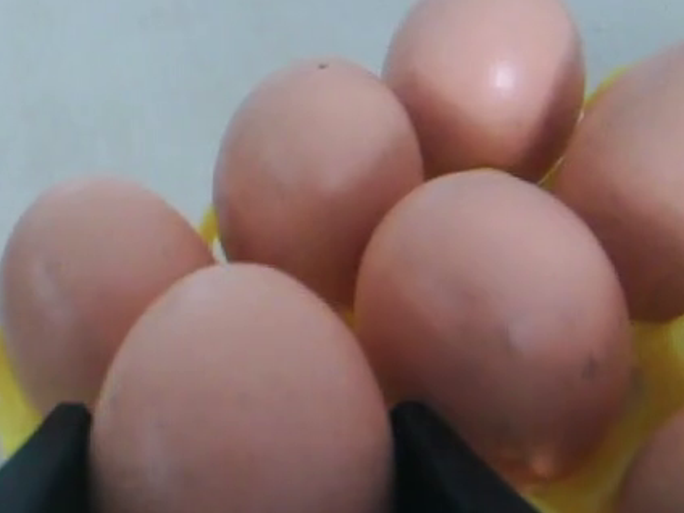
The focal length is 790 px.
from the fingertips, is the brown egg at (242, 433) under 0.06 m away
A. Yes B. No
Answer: A
